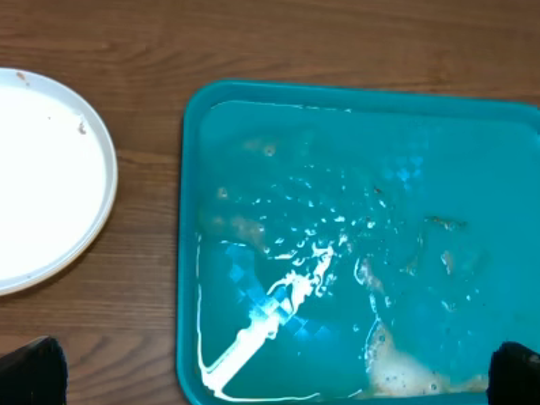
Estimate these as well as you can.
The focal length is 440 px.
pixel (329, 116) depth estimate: 446 mm.
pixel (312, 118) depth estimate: 440 mm.
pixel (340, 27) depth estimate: 504 mm.
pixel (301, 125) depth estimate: 435 mm.
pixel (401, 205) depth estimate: 418 mm.
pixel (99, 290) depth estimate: 341 mm.
